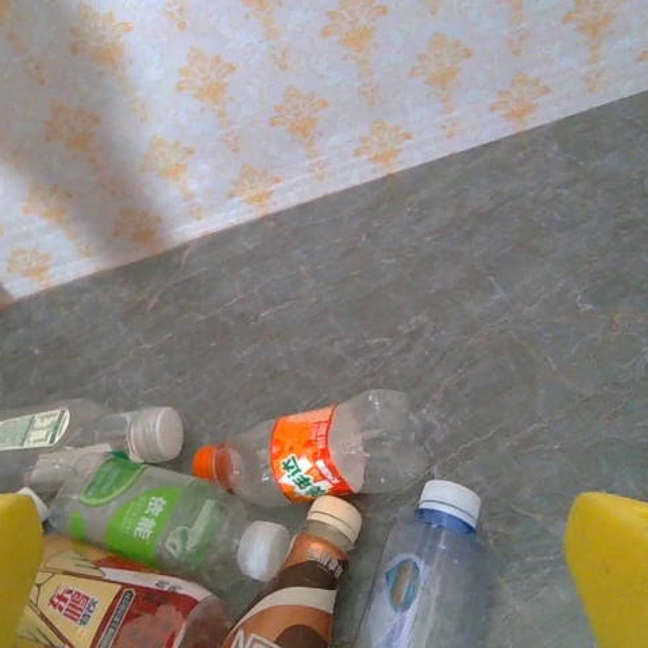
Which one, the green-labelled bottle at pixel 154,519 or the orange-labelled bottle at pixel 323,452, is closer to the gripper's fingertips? the orange-labelled bottle
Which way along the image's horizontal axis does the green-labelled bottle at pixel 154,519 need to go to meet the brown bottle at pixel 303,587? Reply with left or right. right
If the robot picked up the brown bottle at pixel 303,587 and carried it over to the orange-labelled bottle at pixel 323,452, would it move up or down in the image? up
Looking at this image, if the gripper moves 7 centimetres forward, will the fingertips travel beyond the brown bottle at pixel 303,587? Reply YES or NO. NO
